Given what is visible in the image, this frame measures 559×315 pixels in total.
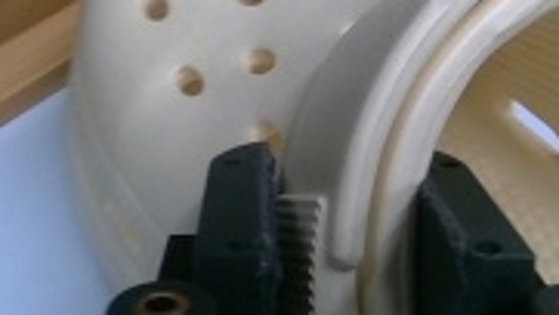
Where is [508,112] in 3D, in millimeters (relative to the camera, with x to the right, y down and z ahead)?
(60, -12, 177)

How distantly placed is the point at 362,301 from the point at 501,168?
106 millimetres

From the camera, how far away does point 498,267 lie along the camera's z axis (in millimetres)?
72

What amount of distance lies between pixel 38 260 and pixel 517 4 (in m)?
0.144

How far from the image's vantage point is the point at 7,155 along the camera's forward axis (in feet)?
0.657

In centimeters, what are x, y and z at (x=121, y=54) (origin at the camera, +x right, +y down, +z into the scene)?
(-3.6, -2.4, 15.3)

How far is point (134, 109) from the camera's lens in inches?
5.66

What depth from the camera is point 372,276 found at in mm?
86

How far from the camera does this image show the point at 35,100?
0.208 meters

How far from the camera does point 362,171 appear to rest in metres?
0.085

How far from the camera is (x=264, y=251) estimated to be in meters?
0.075

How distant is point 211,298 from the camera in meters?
0.071

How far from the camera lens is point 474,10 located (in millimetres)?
91

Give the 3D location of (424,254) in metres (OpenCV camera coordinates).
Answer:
(0.018, 0.012, 0.085)
